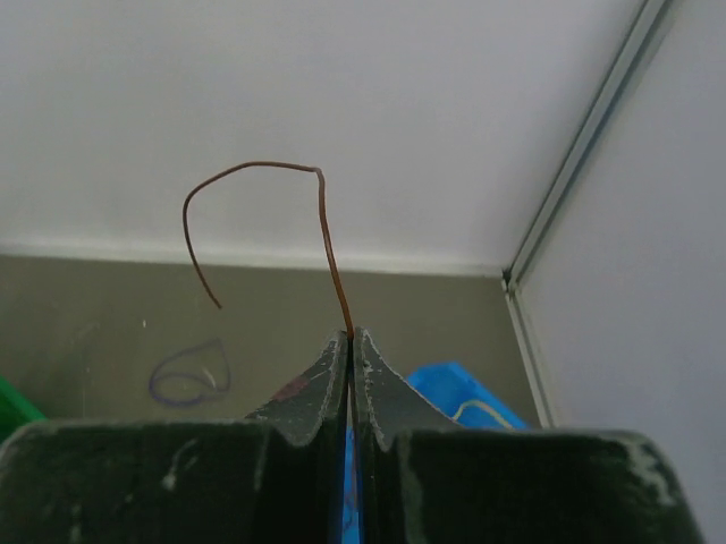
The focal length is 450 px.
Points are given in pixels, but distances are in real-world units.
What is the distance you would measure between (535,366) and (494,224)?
22.9cm

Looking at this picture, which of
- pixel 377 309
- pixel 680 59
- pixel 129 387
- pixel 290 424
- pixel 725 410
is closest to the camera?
pixel 290 424

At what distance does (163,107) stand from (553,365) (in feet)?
2.091

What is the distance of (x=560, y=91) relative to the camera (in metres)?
0.550

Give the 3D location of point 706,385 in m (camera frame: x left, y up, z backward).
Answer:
(-0.307, -0.099, -0.393)

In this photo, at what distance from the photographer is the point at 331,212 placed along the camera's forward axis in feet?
2.256

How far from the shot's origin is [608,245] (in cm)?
54.0

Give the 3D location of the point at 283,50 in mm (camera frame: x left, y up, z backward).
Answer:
(92, 259, -507)

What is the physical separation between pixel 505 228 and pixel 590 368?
25.9cm

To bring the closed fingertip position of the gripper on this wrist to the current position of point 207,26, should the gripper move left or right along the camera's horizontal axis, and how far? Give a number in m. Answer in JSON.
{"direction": "left", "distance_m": 0.168}

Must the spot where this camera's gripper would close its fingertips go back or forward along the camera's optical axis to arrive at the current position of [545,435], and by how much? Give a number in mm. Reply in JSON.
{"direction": "back", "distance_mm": 115}

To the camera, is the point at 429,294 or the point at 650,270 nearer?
the point at 650,270

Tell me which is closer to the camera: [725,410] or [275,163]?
[725,410]

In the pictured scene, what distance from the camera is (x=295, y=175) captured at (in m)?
0.636

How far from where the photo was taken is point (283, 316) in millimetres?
658

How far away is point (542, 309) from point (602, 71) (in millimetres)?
339

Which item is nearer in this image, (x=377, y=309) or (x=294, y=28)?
(x=294, y=28)

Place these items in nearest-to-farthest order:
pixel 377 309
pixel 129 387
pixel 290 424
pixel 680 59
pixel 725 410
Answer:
pixel 290 424
pixel 725 410
pixel 680 59
pixel 129 387
pixel 377 309

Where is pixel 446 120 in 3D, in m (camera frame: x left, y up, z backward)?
(-0.109, 0.202, -0.578)

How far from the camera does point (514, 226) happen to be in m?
0.717

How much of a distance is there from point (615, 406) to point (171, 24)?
0.661 m

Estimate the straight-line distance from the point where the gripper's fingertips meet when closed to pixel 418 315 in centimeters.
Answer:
54.2

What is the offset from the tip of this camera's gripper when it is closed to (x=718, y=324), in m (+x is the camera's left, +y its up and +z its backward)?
(-0.315, -0.023, -0.236)

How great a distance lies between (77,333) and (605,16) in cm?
77.0

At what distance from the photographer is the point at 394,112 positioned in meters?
0.568

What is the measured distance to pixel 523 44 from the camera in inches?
20.01

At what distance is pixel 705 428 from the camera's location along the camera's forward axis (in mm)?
392
